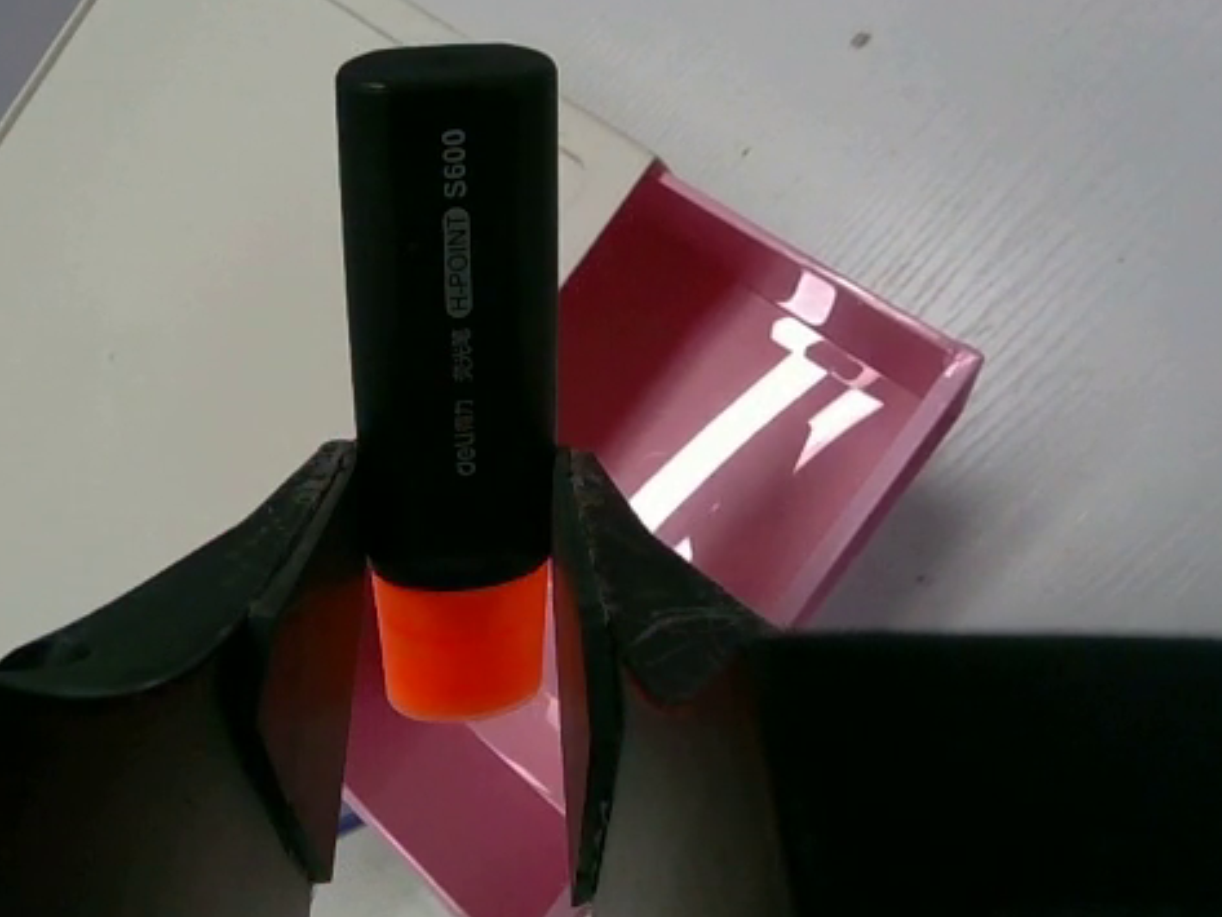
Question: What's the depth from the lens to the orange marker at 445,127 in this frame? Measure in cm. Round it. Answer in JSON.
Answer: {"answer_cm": 12}

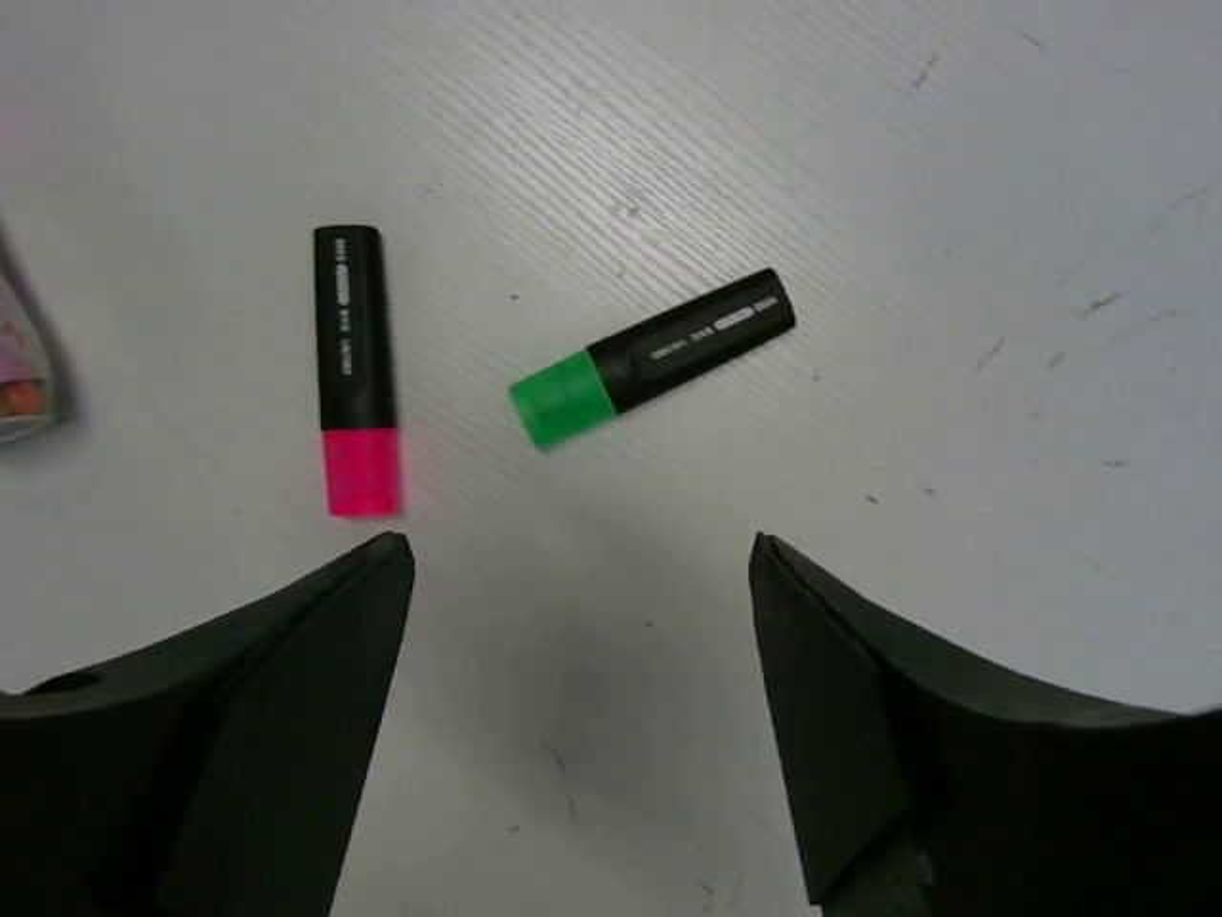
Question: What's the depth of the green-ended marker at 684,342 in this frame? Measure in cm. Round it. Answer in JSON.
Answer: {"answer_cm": 26}

